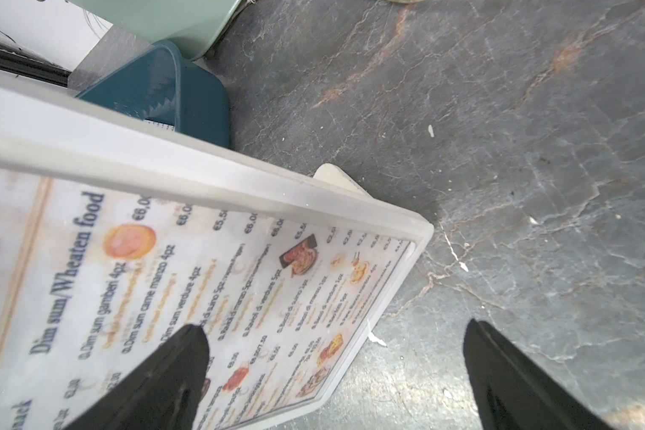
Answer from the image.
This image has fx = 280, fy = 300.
Question: L/R offset to the teal bin at pixel (161, 89) from the tips? Use a full sentence.
Answer: The left/right displacement of the teal bin at pixel (161, 89) relative to the tool tip is 229 millimetres to the left.

Question: L/R offset to the menu from the tips? Use a full sentence.
Answer: The left/right displacement of the menu relative to the tool tip is 85 millimetres to the left.

Question: How far should I advance the hand so its fingertips are level with the teal bin at pixel (161, 89)? Use a full sentence.
Answer: The along-axis distance from the fingertips to the teal bin at pixel (161, 89) works out to 312 millimetres.

